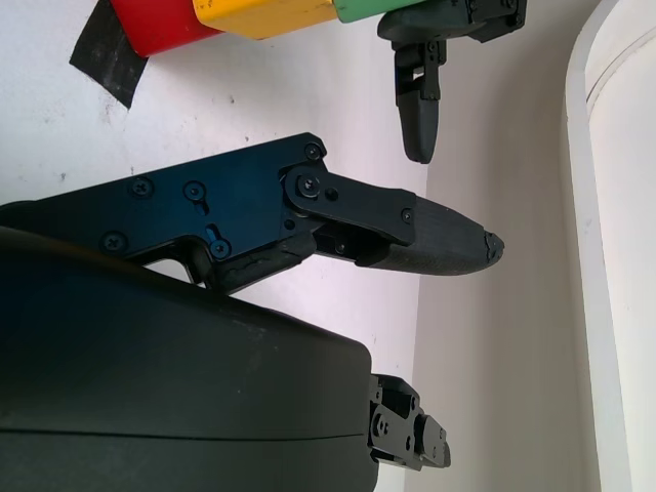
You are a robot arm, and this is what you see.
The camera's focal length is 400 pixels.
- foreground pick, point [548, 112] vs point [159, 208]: point [159, 208]
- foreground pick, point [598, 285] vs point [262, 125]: point [262, 125]
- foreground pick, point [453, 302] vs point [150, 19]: point [150, 19]
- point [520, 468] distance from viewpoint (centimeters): 62
